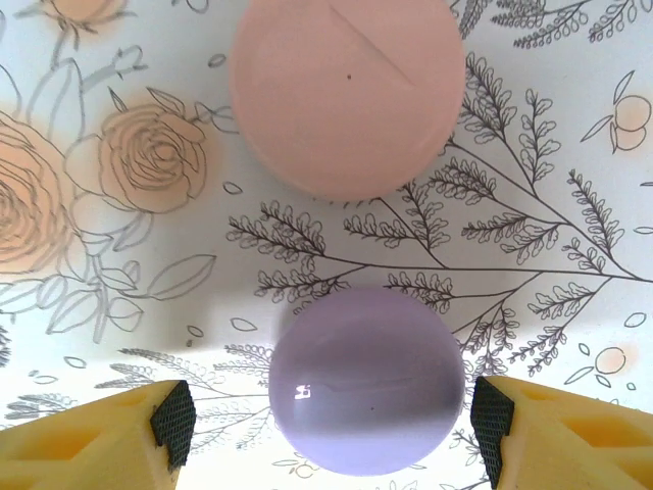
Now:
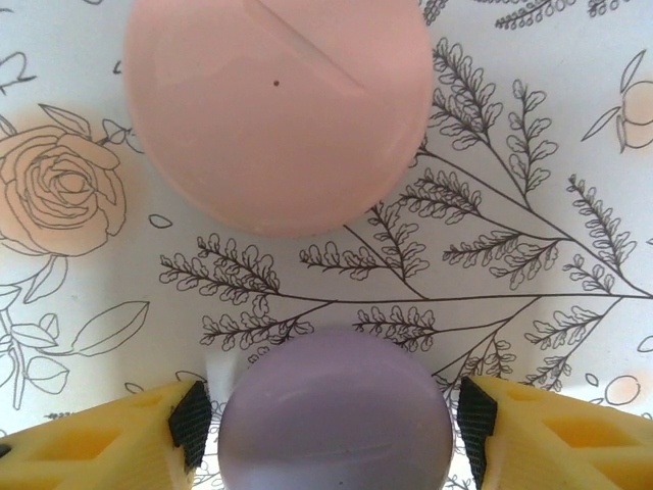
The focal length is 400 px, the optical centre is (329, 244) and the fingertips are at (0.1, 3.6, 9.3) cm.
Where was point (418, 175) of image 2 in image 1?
[445, 162]
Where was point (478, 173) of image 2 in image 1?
[494, 163]
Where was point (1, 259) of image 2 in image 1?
[101, 212]
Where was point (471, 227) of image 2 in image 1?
[487, 208]
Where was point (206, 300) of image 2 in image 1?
[263, 257]
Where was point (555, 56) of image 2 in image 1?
[560, 72]
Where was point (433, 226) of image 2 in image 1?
[455, 205]
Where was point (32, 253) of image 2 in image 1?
[125, 209]
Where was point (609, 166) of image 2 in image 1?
[603, 164]
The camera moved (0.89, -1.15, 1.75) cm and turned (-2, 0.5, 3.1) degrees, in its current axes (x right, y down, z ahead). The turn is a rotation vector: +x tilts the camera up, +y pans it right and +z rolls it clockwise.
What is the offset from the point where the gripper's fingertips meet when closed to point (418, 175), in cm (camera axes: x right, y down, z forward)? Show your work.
Match in image 1: (445, 162)
Lens distortion: small
Without the rotation = (445, 162) rotated by (2, -0.5, -3.1) degrees = (437, 141)
Disparity in y = 141 − 175 = -34 px
Pixels from centre = 141 − 244 = -103 px
Depth = (focal length × move down − pixels from centre × move ahead) ÷ disparity = (400 × (-1.15) − (-103) × 1.75) ÷ (-34) = (-460 − (-180.25)) ÷ (-34) = -279.75 ÷ (-34) = 8.2 cm
Right of the camera = (x − centre x) × depth ÷ focal length = (418 − 329) × 8.2 ÷ 400 = 1.8 cm
Down from the camera = (y − centre y) × depth ÷ focal length = (175 − 244) × 8.2 ÷ 400 = -1.4 cm
From the fingertips = (right, down, depth) − fingertips = (1.8, -1.4, 8.2) − (0.1, 3.6, 9.3) = (1.7, -5.0, -1.1) cm
Between the fingers? no
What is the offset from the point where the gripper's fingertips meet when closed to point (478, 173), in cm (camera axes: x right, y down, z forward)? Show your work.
Match in image 1: (494, 163)
Lens distortion: small
Without the rotation = (494, 163) rotated by (2, -0.5, -3.1) degrees = (486, 140)
Disparity in y = 140 − 173 = -33 px
Pixels from centre = 140 − 244 = -104 px
Depth = (focal length × move down − pixels from centre × move ahead) ÷ disparity = (400 × (-1.15) − (-104) × 1.75) ÷ (-33) = (-460 − (-182)) ÷ (-33) = -278 ÷ (-33) = 8.4 cm
Right of the camera = (x − centre x) × depth ÷ focal length = (478 − 329) × 8.4 ÷ 400 = 3.1 cm
Down from the camera = (y − centre y) × depth ÷ focal length = (173 − 244) × 8.4 ÷ 400 = -1.5 cm
From the fingertips = (right, down, depth) − fingertips = (3.1, -1.5, 8.4) − (0.1, 3.6, 9.3) = (3.0, -5.1, -0.9) cm
Between the fingers? no
